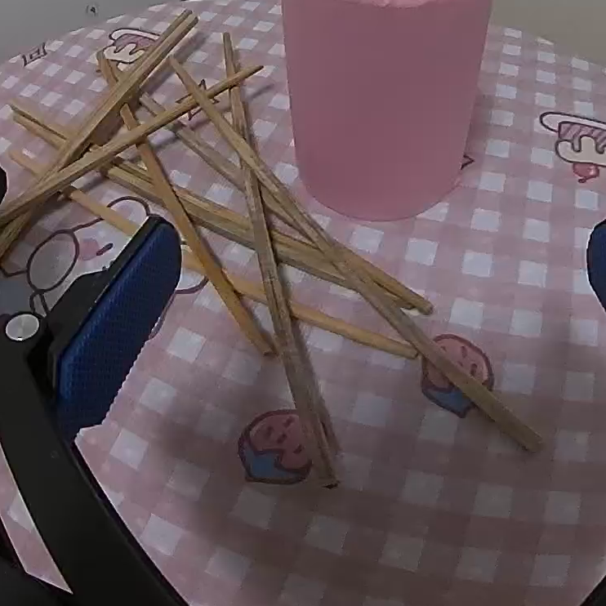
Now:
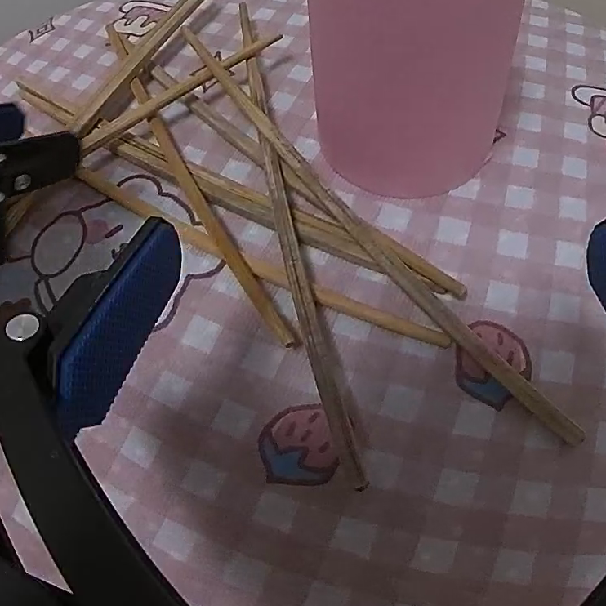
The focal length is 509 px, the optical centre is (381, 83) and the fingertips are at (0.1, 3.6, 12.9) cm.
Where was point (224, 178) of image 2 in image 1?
[208, 200]
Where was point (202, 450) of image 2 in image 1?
[186, 451]
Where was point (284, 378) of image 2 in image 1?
[262, 385]
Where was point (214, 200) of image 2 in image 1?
[198, 221]
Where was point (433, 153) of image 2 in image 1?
[402, 179]
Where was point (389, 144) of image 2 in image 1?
[361, 171]
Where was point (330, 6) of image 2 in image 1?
[303, 45]
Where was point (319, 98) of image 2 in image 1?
[296, 127]
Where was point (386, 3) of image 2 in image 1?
[353, 43]
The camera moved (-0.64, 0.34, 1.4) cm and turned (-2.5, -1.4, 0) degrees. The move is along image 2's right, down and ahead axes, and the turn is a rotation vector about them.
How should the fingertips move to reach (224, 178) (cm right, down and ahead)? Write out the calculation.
Same point in image 1: (208, 200)
Lens distortion: too large to triangulate
Estimated depth ≈ 20.4 cm
Right of the camera ≈ -6.6 cm
Down from the camera ≈ 4.0 cm
Offset = (right, down, depth) − fingertips = (-6.6, 4.0, 20.4) − (0.1, 3.6, 12.9) = (-6.7, 0.4, 7.5) cm
Between the fingers? no
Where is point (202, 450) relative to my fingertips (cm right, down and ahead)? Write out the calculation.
Same point in image 1: (186, 451)
Lens distortion: too large to triangulate
Estimated depth ≈ 11.9 cm
Right of the camera ≈ -5.5 cm
Down from the camera ≈ 11.3 cm
Offset = (right, down, depth) − fingertips = (-5.5, 11.3, 11.9) − (0.1, 3.6, 12.9) = (-5.6, 7.7, -1.0) cm
Between the fingers? no
